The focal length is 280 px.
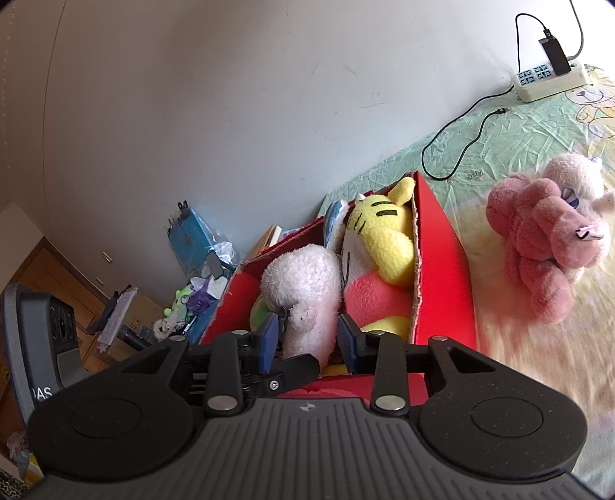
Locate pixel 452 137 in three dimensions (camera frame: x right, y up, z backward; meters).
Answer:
(0.286, 0.223, -0.491)

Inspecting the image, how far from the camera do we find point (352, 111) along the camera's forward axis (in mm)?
594

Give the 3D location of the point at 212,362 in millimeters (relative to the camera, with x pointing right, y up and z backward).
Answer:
(-28, -32, -74)

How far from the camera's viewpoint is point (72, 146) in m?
0.875

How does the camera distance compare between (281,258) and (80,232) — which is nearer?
(281,258)

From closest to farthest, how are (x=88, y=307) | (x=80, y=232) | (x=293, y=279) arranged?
1. (x=293, y=279)
2. (x=80, y=232)
3. (x=88, y=307)

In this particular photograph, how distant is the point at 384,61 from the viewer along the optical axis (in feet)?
1.618

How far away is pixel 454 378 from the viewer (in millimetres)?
61

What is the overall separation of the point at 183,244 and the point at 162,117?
18.86 inches

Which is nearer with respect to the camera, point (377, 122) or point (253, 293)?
point (253, 293)

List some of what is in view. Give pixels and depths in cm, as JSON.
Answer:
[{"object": "bed", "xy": [538, 127], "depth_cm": 31.1}]

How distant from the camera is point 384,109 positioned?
570 mm

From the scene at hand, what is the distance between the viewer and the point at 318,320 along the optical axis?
215 mm

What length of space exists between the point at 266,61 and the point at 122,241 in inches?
46.82

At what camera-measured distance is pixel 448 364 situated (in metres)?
0.069

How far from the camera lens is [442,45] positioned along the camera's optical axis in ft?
1.402

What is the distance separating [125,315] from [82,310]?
1.432 metres

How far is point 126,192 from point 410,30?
1.125 m
